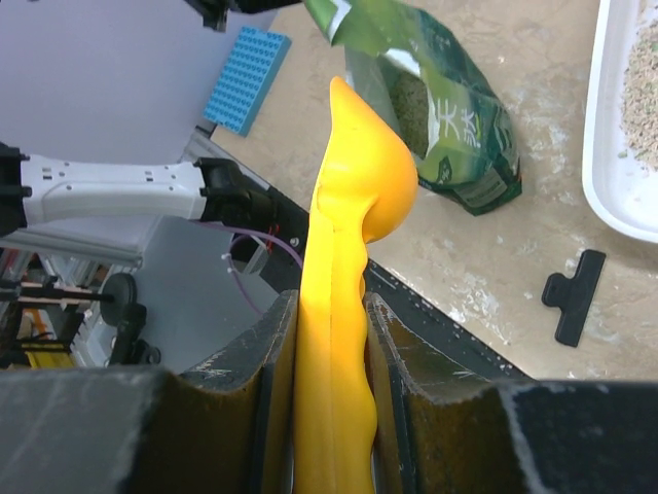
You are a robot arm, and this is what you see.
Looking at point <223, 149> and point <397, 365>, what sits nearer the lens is point <397, 365>.
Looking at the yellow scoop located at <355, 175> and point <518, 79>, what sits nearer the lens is the yellow scoop located at <355, 175>.
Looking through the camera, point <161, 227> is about 82.2 centimetres away.
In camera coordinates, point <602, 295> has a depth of 40.5 centimetres.
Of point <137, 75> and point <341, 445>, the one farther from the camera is point <137, 75>.
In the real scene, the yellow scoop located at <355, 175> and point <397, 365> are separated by 9.8 centimetres, point to point.
